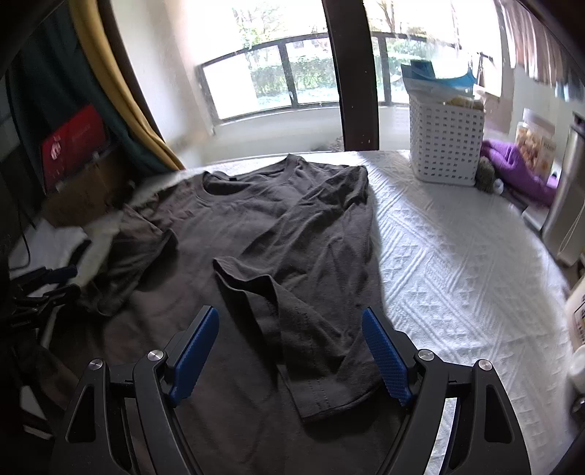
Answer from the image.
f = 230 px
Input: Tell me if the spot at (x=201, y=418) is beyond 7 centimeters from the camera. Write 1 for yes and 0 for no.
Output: 1
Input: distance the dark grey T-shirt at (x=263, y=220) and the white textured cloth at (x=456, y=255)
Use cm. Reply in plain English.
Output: My estimate is 21.5 centimeters.
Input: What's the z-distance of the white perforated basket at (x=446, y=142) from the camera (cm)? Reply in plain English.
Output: Looks like 20.7 centimeters.
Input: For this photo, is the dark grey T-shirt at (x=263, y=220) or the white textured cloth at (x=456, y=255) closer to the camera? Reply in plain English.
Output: The white textured cloth.
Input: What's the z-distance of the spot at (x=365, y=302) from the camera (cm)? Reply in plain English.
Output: Somewhere near 15.6 centimeters.
